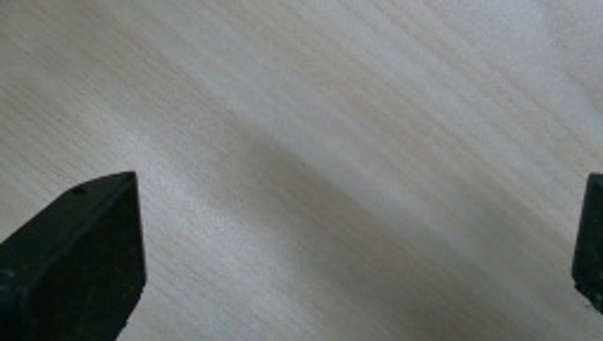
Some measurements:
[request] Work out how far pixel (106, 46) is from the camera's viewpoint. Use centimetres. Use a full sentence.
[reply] In camera coordinates, pixel (106, 46) has a depth of 13.9 centimetres.
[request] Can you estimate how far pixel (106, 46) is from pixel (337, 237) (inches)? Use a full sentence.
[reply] Pixel (337, 237) and pixel (106, 46) are 3.1 inches apart.
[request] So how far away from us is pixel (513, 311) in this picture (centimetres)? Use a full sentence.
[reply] Pixel (513, 311) lies at roughly 12.9 centimetres from the camera.
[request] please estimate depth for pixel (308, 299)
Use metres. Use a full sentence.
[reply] Along the camera's viewing axis, pixel (308, 299) is 0.137 metres out.
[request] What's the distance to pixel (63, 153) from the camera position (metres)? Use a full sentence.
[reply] Pixel (63, 153) appears at a camera distance of 0.144 metres.
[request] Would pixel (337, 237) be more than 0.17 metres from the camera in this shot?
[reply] nope
